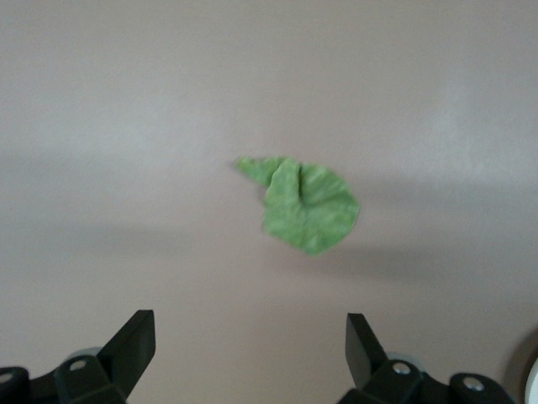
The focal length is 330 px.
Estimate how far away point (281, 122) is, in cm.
36.9
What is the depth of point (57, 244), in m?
0.39
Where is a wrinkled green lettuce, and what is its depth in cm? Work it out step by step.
Position in the image: (311, 204)
Endpoints: (243, 172), (351, 228)
Span in the image = sqrt((351 - 243)^2 + (228 - 172)^2) = 122 px
Real span: about 14.1 cm
Depth = focal length * real span / span in the image = 330 * 14.1 / 122 = 38.1 cm
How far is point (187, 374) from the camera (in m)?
0.41
